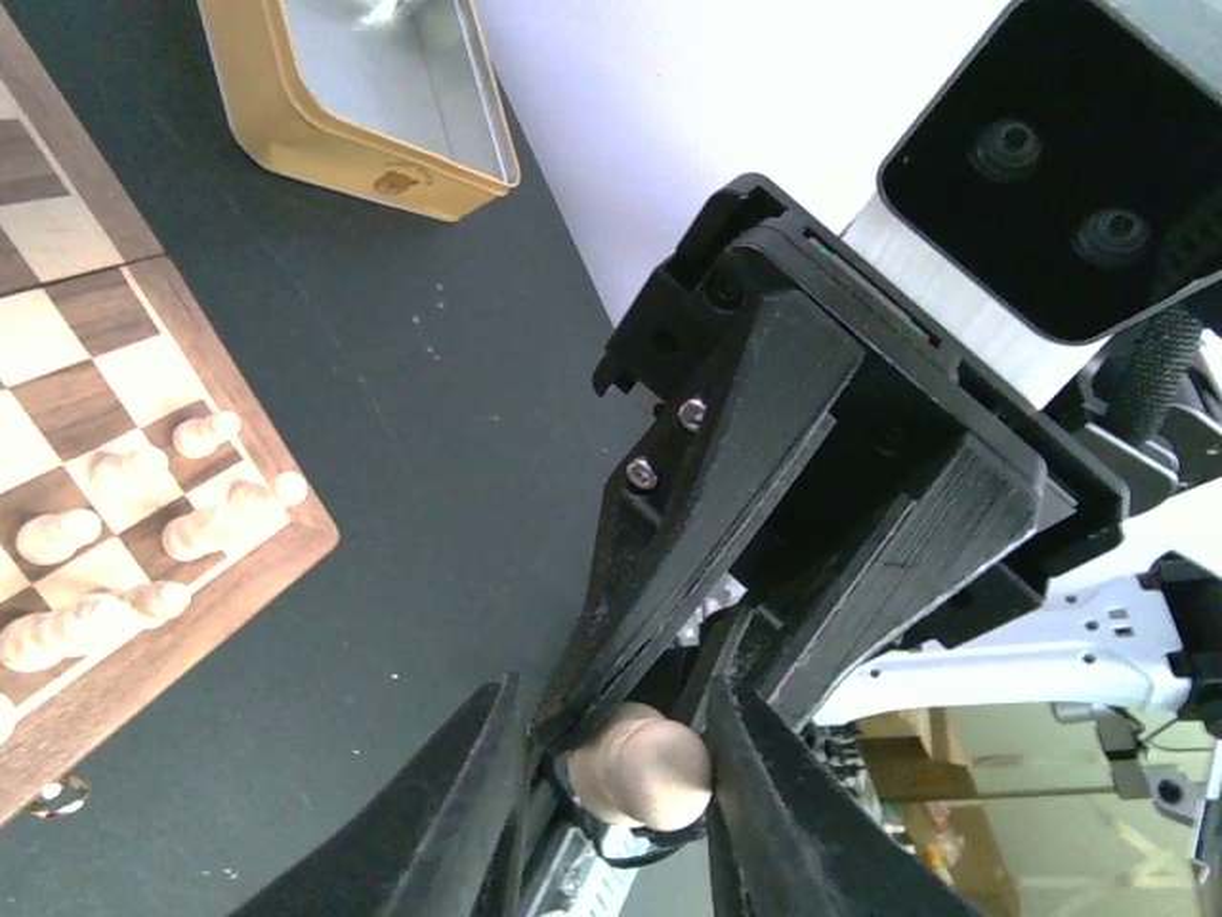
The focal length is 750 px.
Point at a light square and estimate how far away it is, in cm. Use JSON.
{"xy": [41, 344], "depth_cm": 26.0}
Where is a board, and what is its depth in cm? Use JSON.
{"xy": [111, 354], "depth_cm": 28.0}
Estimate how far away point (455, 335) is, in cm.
50.4
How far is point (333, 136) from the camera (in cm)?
38.7
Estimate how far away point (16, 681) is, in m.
0.23
